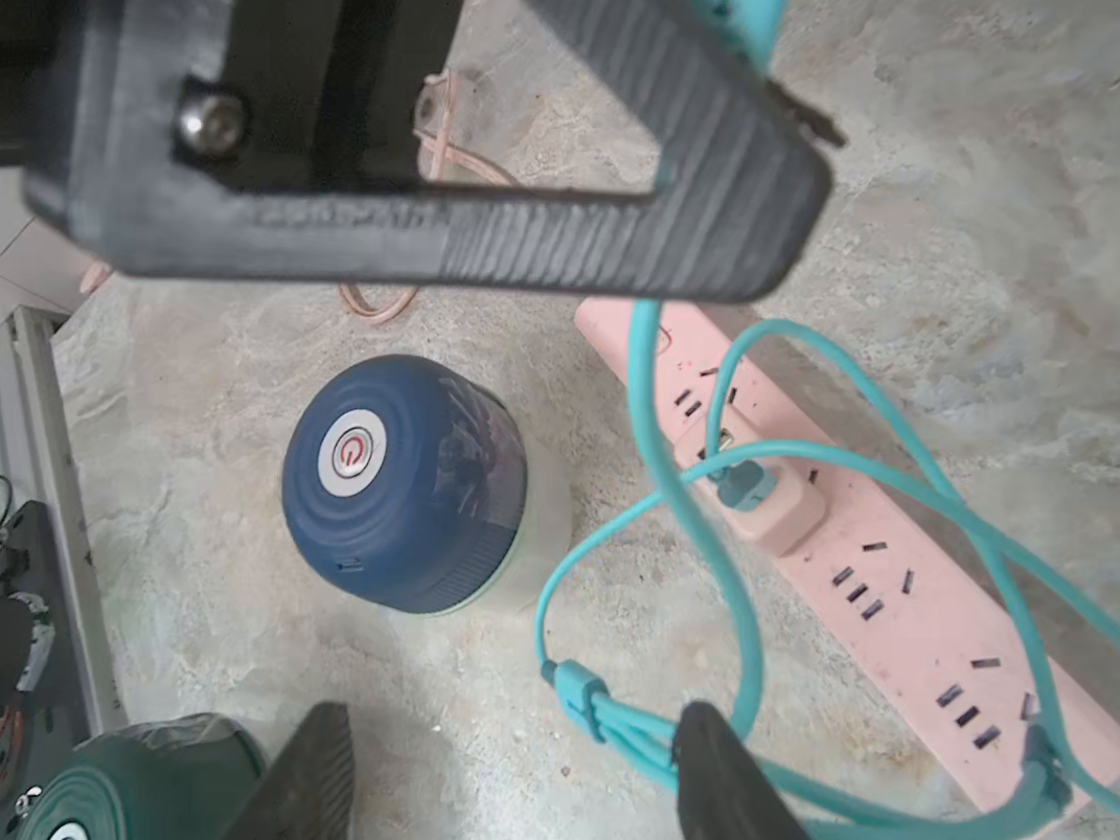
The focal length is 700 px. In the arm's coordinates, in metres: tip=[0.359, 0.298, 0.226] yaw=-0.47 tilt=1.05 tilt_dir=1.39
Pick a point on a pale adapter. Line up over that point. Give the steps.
Pale adapter: at (785, 512)
Where the gripper would land: (760, 754)
Error right in the image ~ 0.029 m
Error up in the image ~ 0.061 m
Image right, in the arm's axes = (cos(yaw), sin(yaw)) = (cos(-0.47), sin(-0.47)) = (0.892, -0.453)
Image up, in the arm's axes = (-sin(yaw), cos(yaw)) = (0.453, 0.892)
Move = error right * image right + error up * image up = 0.029 * (0.892, -0.453) + 0.061 * (0.453, 0.892) = (0.054, 0.041) m
Goal = tip + move = (0.359, 0.298) + (0.054, 0.041) = (0.413, 0.339) m
Length of the move = sqrt(0.054**2 + 0.041**2) = 0.068 m
Lined up already (within 0.02 m)? 0.068 >= 0.02, so no
